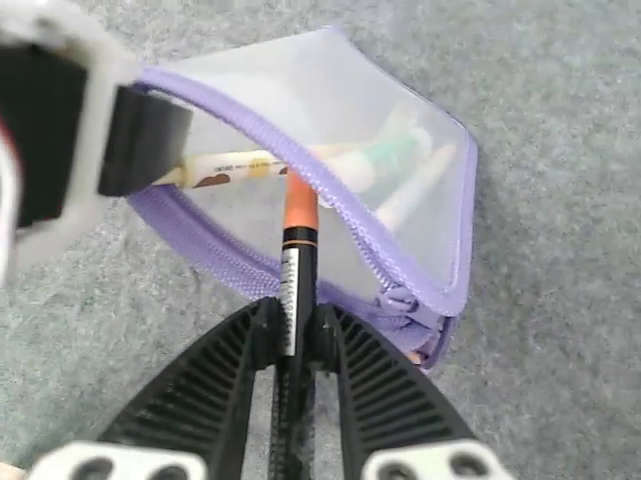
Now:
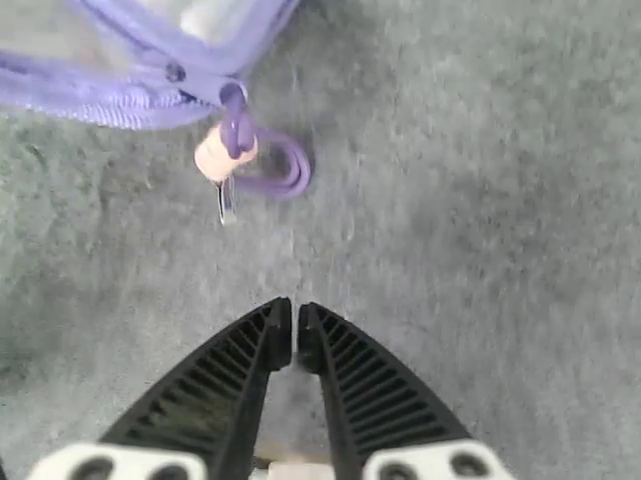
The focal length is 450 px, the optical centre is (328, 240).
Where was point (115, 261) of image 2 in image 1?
hidden
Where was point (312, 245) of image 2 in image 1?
hidden
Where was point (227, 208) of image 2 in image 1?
hidden
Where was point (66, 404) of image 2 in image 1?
out of view
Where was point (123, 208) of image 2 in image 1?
hidden
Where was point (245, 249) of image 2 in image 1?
hidden
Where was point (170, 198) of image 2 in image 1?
hidden
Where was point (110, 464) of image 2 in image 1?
on the gripper
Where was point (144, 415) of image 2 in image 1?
on the gripper
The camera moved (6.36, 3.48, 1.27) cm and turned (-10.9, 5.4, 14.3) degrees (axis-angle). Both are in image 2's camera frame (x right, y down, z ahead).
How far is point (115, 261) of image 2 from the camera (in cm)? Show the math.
In image 1: hidden, so can't triangulate
Depth ≈ 26.3 cm
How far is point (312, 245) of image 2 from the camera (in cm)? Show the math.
In image 1: hidden, so can't triangulate
Depth ≈ 26.1 cm
